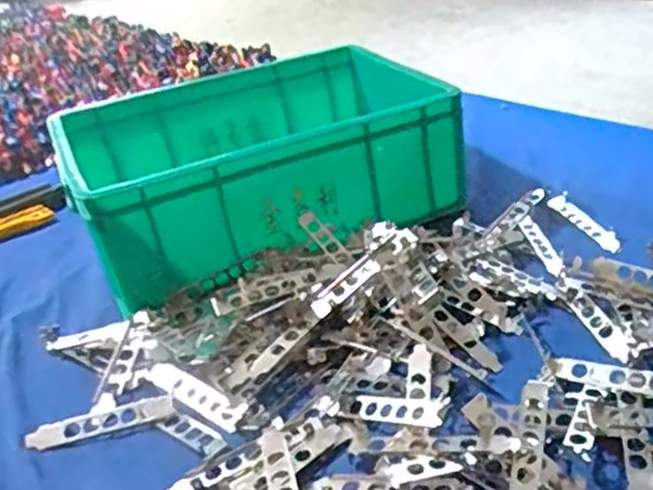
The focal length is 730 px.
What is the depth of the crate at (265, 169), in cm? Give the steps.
Opposite edges: (75, 210), (460, 91)
Actual size ≈ 47.6 cm
Size in the image = sqrt((460 - 75)^2 + (210 - 91)^2) = 403 px
Distance from the camera = focal length * actual size / size in the image = 730 * 47.6 / 403 = 86.2 cm
